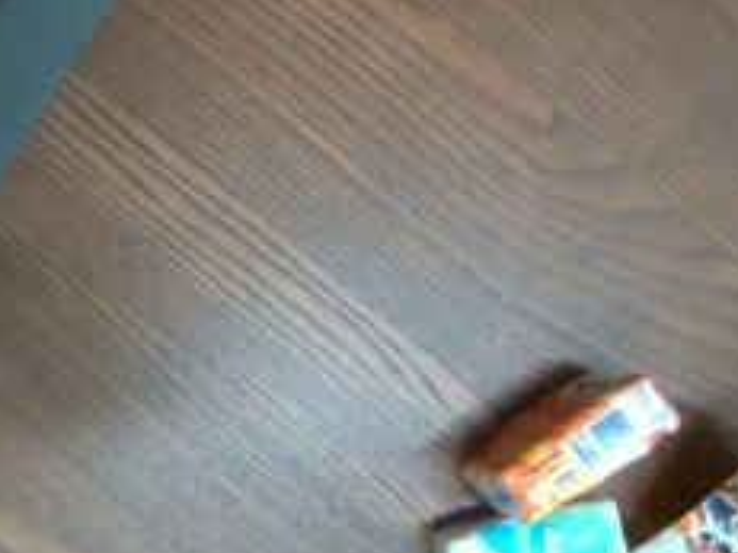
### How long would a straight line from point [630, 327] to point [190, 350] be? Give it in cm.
Approximately 19.8cm.

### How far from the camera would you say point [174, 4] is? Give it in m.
Its depth is about 0.442m.

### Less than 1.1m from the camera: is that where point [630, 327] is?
Yes

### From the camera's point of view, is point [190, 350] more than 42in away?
No

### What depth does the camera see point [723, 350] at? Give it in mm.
The camera is 500mm from point [723, 350].

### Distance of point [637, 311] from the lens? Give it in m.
Roughly 0.491m from the viewpoint.

